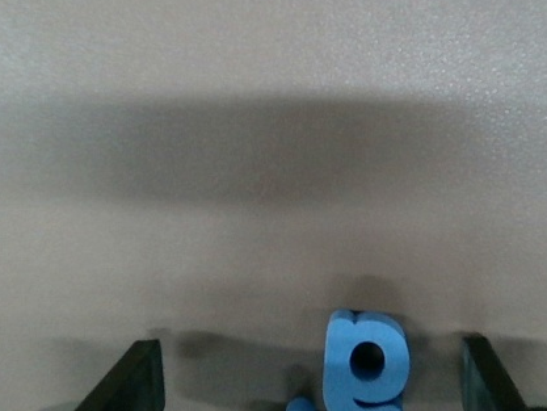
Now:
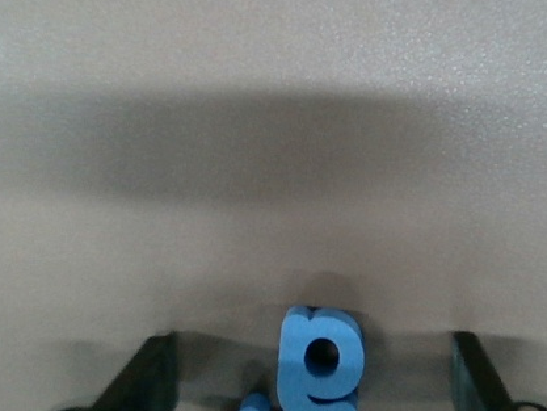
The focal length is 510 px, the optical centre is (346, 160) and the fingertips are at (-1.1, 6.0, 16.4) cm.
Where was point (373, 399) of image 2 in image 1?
[418, 403]
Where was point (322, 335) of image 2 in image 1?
[367, 338]
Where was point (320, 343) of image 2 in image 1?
[365, 346]
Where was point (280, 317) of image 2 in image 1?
[323, 320]
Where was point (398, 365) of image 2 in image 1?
[441, 368]
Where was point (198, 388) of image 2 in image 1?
[242, 392]
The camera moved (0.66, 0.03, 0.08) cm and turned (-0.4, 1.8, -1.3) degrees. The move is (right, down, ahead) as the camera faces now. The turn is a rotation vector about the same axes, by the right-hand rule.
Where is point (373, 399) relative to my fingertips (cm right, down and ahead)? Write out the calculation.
Match in image 1: (418, 403)
Lens distortion: small
With the camera's turn undone = (418, 403) rotated by (0.4, -1.8, 1.3) degrees = (396, 399)
Shift in x = 396 - 373 = 23 px
Pixels from centre = 396 - 346 = 50 px
Depth = (focal length · move right - pixels from centre · move ahead) / shift = (510 · 0.66 - 50 · 0.08) / 23 = (336.6 - 4) / 23 = 332.6 / 23 = 14.5 cm
Right of the camera = (x - centre x) · depth / focal length = (373 - 346) · 14.5 / 510 = 0.8 cm
Down from the camera = (y - centre y) · depth / focal length = (399 - 160) · 14.5 / 510 = 6.8 cm
Offset = (right, down, depth) - fingertips = (0.8, 6.8, 14.5) - (-1.1, 6.0, 16.4) = (1.9, 0.8, -1.9) cm
Between the fingers? yes
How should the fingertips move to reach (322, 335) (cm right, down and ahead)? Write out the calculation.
Match in image 1: (367, 338)
Lens distortion: small
With the camera's turn undone = (367, 338) rotated by (0.4, -1.8, 1.3) degrees = (347, 334)
Shift in x = 347 - 322 = 25 px
Pixels from centre = 347 - 346 = 1 px
Depth = (focal length · move right - pixels from centre · move ahead) / shift = (510 · 0.66 - 1 · 0.08) / 25 = (336.6 - 0.08) / 25 = 336.52 / 25 = 13.5 cm
Right of the camera = (x - centre x) · depth / focal length = (322 - 346) · 13.5 / 510 = -0.6 cm
Down from the camera = (y - centre y) · depth / focal length = (335 - 160) · 13.5 / 510 = 4.6 cm
Offset = (right, down, depth) - fingertips = (-0.6, 4.6, 13.5) - (-1.1, 6.0, 16.4) = (0.5, -1.4, -2.9) cm
Between the fingers? maybe
